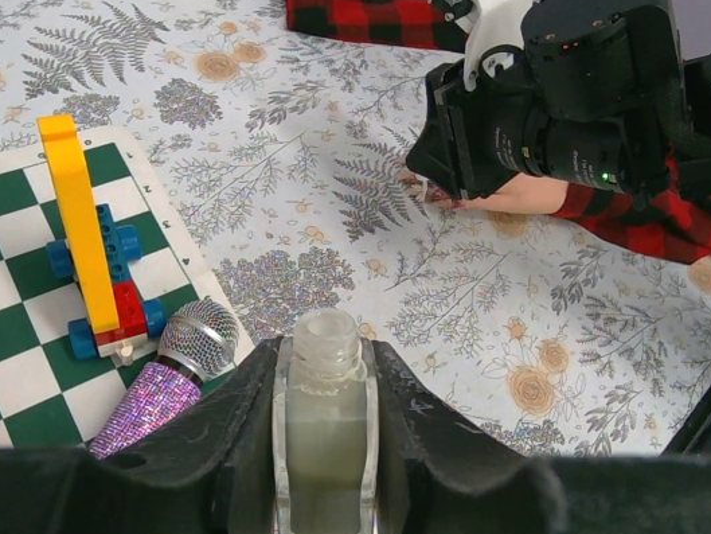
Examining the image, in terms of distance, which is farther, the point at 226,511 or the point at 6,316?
the point at 6,316

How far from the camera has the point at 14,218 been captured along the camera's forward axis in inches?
16.60

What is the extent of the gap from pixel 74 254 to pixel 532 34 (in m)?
0.27

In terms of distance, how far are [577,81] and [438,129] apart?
0.456ft

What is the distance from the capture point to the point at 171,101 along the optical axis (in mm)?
520

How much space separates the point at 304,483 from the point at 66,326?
0.34m

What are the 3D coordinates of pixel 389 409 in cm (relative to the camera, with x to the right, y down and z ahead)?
(0.6, 2.4, 9.8)

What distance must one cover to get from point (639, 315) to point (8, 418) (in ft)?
1.72

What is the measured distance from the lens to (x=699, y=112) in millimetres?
322

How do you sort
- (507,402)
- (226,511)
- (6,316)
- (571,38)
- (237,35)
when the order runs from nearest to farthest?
(226,511), (571,38), (6,316), (507,402), (237,35)

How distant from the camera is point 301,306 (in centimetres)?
45.4

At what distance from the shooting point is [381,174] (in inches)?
21.50

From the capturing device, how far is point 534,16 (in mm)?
314

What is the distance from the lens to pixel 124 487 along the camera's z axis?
0.04 m

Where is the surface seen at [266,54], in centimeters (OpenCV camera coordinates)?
(-9.0, -21.4, 58.3)

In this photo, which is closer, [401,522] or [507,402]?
[401,522]

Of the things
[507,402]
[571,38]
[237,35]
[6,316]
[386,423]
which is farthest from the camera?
[237,35]

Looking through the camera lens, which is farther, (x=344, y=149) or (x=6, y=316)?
(x=344, y=149)

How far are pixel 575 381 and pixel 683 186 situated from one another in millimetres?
220

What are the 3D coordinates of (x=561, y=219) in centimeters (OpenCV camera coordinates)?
(20.3, -4.6, 58.1)

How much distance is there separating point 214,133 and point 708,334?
50.1 cm

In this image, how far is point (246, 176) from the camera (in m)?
0.50

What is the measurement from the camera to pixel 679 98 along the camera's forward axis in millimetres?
307
